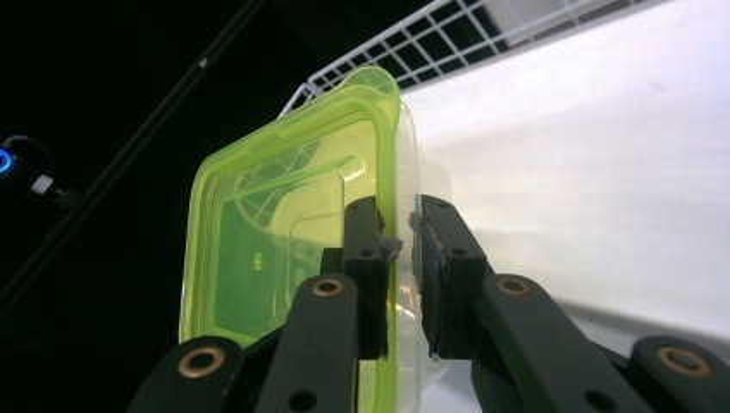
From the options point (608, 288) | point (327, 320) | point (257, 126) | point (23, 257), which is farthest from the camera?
point (257, 126)

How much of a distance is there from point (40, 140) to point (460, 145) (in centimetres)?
114.5

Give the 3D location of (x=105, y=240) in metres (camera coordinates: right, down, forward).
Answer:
(-0.708, 0.094, 1.019)

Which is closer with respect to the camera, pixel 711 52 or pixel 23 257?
pixel 711 52

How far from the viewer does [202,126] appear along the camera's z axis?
1139mm

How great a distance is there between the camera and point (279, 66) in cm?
126.5

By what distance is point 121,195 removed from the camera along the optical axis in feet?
3.372

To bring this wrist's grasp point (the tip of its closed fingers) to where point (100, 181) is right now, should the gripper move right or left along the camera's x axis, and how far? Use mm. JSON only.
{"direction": "left", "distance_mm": 712}

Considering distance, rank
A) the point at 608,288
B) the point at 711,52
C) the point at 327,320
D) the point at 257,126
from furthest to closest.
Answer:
1. the point at 257,126
2. the point at 711,52
3. the point at 608,288
4. the point at 327,320

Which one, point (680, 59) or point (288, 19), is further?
point (288, 19)

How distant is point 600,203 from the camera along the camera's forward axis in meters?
0.129

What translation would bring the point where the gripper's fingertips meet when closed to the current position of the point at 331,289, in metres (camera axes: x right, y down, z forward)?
(-0.015, 0.010, -0.039)

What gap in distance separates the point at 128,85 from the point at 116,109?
0.248ft

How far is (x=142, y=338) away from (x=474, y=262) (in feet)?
4.200

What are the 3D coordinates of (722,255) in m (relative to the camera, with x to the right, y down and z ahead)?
(0.094, 0.013, 0.097)

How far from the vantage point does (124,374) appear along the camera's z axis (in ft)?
3.513

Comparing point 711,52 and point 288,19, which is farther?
point 288,19

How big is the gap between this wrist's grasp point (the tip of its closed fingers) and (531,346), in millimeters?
62

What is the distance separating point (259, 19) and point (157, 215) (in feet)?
2.276

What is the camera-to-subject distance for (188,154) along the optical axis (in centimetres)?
112.4

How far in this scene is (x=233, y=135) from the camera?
119.9 centimetres

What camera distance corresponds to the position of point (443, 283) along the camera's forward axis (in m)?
0.077

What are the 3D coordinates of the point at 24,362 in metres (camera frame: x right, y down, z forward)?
(-0.857, 0.395, 0.941)

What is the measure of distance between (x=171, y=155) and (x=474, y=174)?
1.109m

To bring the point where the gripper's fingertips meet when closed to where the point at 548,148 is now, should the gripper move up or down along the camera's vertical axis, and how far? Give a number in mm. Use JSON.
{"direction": "up", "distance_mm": 31}

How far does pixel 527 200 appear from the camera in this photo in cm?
15.2

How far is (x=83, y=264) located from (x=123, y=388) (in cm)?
38.2
